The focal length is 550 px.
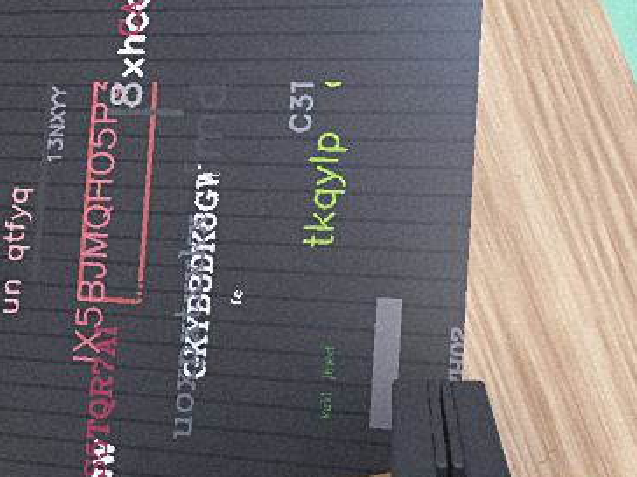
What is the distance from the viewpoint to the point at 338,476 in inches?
6.98

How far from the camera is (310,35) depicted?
7.94 inches

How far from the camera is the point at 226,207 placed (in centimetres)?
20.1

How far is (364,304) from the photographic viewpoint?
183 mm

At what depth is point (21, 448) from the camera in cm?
20.9

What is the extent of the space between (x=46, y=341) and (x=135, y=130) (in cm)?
8.4

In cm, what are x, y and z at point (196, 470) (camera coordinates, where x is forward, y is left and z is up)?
(19.1, 4.2, -8.2)

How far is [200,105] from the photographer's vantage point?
0.209 meters

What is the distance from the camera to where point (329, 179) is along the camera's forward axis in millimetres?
193

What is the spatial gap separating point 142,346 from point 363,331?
80 millimetres

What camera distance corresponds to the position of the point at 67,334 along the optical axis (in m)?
0.211

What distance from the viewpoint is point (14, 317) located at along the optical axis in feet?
0.713

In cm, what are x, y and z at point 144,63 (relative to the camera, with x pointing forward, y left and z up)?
(21.7, 6.2, 6.3)

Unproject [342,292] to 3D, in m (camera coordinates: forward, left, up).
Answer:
(0.186, -0.008, -0.019)

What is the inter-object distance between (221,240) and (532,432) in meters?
0.125
